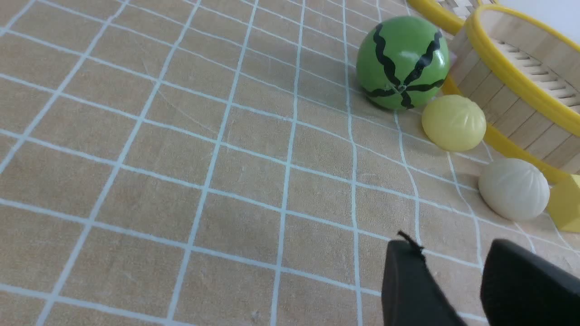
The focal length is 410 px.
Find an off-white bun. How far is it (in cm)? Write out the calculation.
Position in the image: (514, 189)
Edge pixels: (499, 214), (528, 162)
Apparent span = √((528 - 499)² + (214 - 162)²) = 60 px
Real span ≈ 4.6 cm
Distance = focal length × real span / apparent span = 410 × 4.6 / 60 = 31.4 cm
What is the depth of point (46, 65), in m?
0.255
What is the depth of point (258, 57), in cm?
34.5
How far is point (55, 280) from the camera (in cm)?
17.8
